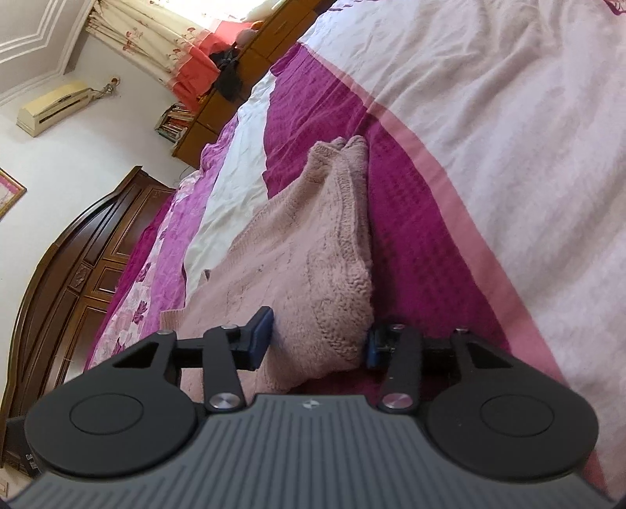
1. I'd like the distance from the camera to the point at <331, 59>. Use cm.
About 46.5 cm.
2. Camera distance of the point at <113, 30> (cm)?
About 169.8 cm.
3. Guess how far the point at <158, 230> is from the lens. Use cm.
About 133.7 cm.
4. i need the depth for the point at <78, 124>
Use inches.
About 68.6 in.
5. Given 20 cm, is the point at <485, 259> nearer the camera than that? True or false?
True.
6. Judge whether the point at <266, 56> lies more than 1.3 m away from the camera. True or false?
True.
